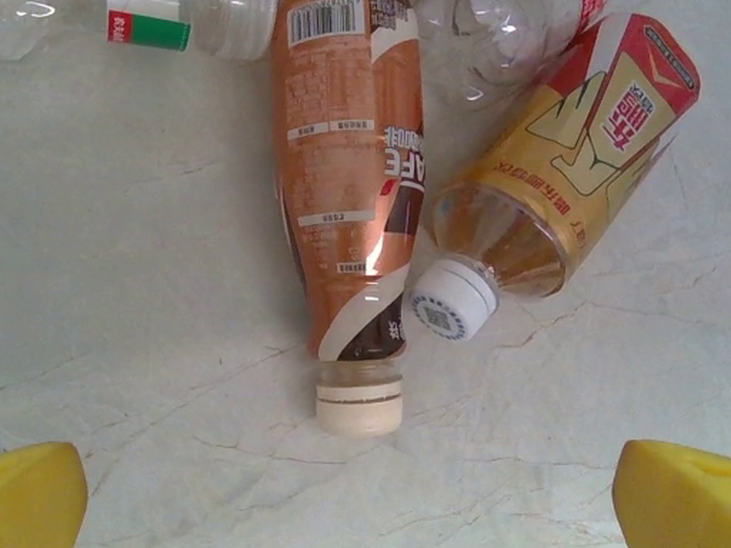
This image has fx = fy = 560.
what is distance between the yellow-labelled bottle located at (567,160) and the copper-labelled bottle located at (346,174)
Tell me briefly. My estimate is 91 mm.
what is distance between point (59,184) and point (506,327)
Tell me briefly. My estimate is 202 mm.
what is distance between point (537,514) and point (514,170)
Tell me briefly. My estimate is 156 mm.
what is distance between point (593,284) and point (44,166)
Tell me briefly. My estimate is 265 mm.
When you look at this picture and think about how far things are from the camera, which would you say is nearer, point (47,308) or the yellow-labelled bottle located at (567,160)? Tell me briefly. That would be point (47,308).
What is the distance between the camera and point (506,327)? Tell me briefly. About 273 mm from the camera.
